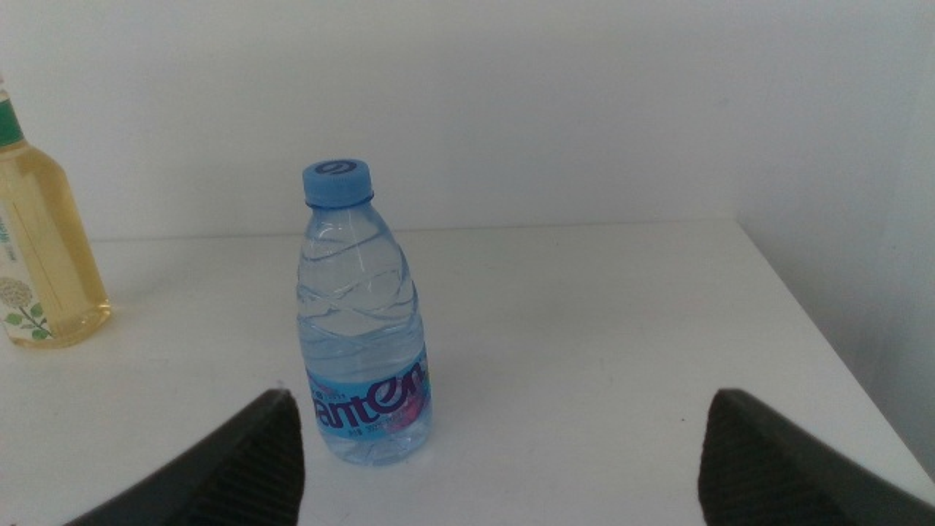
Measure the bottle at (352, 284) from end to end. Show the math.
Real size ≈ 16.6 cm
Opposite edges: (332, 161), (383, 464)
Size in pixels = √((383 − 332)² + (464 − 161)²) = 307 px
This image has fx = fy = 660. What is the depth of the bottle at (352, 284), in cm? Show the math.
Depth = focal length × real size ÷ size in pixels = 660 × 16.6 ÷ 307 = 35.7 cm
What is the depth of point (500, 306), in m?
0.518
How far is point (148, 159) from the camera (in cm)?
64.1
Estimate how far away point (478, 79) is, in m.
0.586
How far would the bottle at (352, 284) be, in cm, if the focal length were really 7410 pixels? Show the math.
Depth = focal length × real size ÷ size in pixels = 7410 × 16.6 ÷ 307 = 400.7 cm
